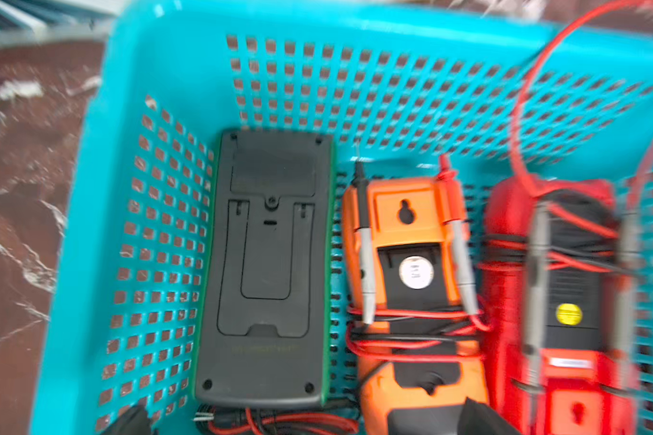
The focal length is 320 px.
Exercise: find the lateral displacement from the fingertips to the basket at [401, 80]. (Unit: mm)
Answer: right 57 mm
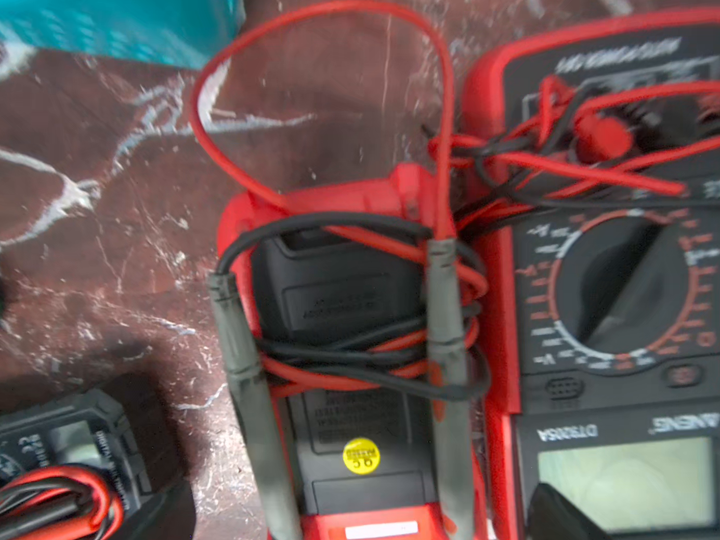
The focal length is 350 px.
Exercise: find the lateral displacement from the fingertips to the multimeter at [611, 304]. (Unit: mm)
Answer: right 85 mm
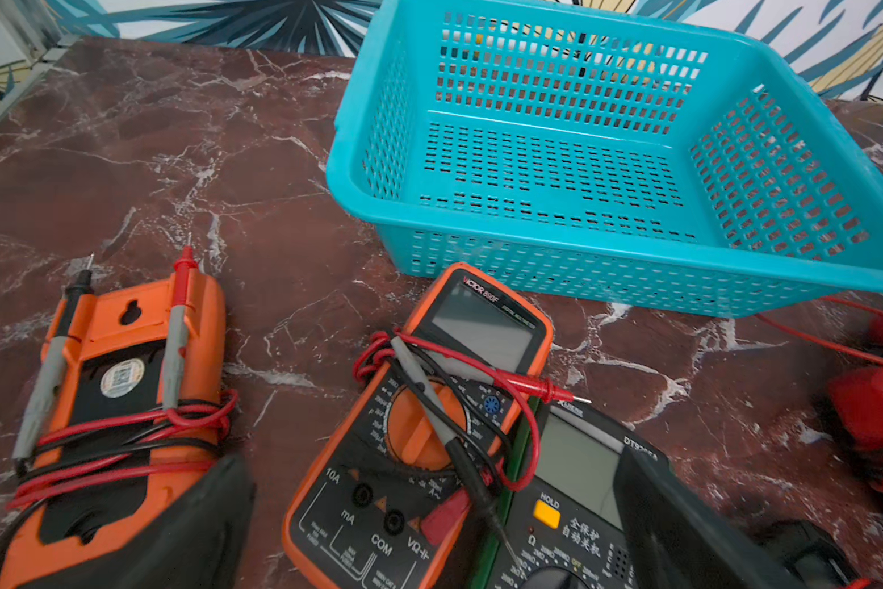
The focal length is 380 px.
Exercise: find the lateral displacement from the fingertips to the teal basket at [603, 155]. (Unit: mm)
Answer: right 178 mm
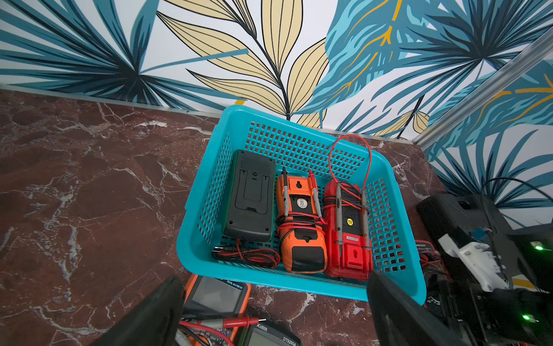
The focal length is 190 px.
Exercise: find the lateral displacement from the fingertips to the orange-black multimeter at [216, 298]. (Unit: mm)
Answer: left 78 mm
